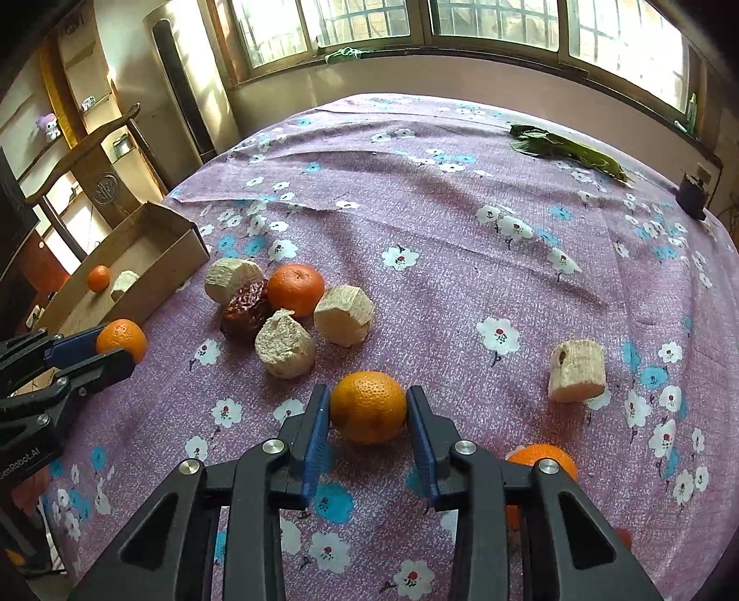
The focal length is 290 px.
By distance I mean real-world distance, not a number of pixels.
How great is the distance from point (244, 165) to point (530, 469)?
466mm

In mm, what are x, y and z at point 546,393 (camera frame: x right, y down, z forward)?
(91, 38, 119)

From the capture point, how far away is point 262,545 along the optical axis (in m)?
0.043

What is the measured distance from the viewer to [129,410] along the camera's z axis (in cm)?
14.7

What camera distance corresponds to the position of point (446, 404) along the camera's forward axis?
12.7 cm

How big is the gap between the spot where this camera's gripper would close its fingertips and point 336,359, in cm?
3.1

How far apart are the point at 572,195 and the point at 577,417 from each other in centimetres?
22.3

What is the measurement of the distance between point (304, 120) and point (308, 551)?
1.946ft

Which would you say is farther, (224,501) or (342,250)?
(342,250)

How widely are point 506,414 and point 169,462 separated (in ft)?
0.626

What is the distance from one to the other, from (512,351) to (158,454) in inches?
8.59

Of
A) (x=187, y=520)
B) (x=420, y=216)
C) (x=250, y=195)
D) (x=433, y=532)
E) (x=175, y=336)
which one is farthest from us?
(x=250, y=195)

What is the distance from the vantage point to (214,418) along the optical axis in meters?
0.140

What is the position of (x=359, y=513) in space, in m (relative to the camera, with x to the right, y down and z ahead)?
(-0.003, 0.085, 0.104)

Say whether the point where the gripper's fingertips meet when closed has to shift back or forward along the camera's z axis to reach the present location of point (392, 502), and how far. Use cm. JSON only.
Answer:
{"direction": "back", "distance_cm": 2.4}

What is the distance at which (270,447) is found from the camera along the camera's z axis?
76 millimetres

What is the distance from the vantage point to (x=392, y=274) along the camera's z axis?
0.177m

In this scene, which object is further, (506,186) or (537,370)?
(506,186)

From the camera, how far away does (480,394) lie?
12.7 cm

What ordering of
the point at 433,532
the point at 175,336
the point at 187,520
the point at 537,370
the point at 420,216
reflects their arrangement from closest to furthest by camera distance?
the point at 187,520, the point at 433,532, the point at 537,370, the point at 175,336, the point at 420,216

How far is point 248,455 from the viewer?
72 mm

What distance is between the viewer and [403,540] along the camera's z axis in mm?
94

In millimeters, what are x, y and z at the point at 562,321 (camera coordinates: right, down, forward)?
(118, 1, 140)

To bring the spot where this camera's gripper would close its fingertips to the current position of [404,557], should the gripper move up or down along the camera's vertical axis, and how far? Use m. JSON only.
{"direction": "down", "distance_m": 0.066}

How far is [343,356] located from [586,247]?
0.675ft

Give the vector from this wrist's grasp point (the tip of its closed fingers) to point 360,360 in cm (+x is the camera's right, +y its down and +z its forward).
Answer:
(-0.4, -1.5, 1.8)
